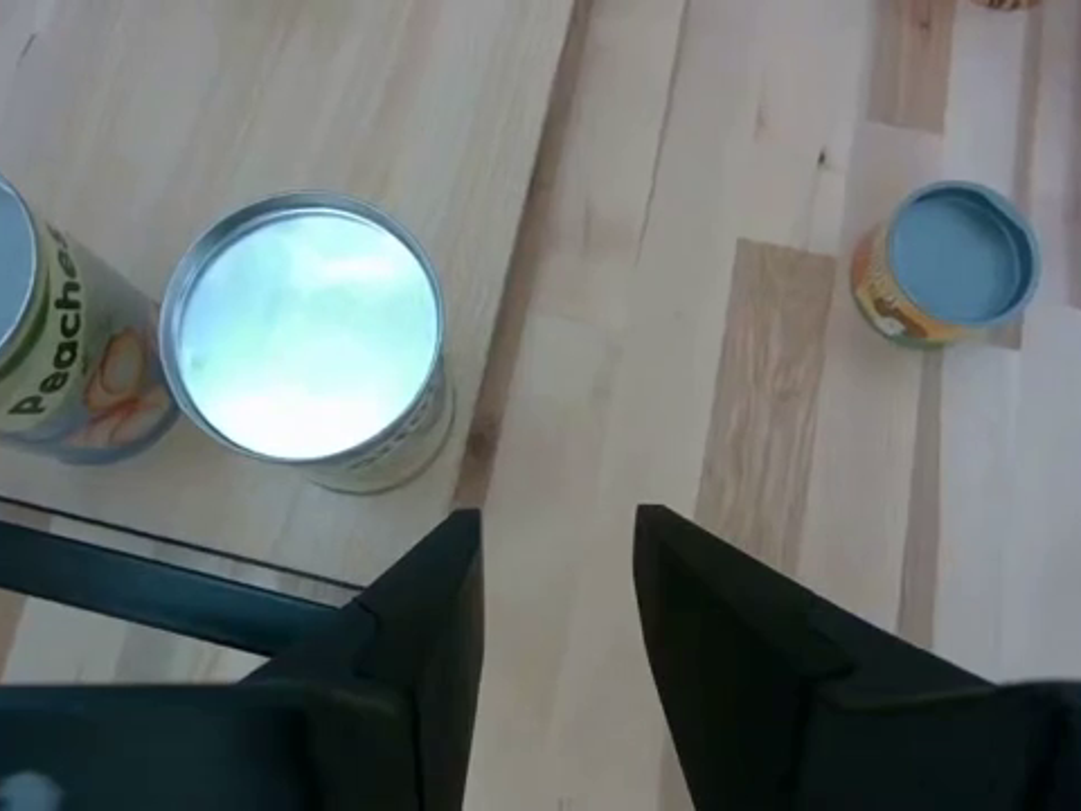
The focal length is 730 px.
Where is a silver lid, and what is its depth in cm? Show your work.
Position in the image: (300, 336)
Edges: (165, 327), (442, 327)
Span in the image = 442 - 165 = 277 px
Actual span ≈ 6.6 cm
Distance = focal length · actual span / span in the image = 730 · 6.6 / 277 = 17.4 cm
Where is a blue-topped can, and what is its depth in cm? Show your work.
Position in the image: (947, 262)
Edges: (919, 190), (970, 334)
Span in the image = √((970 - 919)² + (334 - 190)²) = 153 px
Actual span ≈ 6.5 cm
Distance = focal length · actual span / span in the image = 730 · 6.5 / 153 = 31.0 cm
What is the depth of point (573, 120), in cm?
34.5
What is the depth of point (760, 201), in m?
0.339
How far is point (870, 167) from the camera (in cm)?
34.4
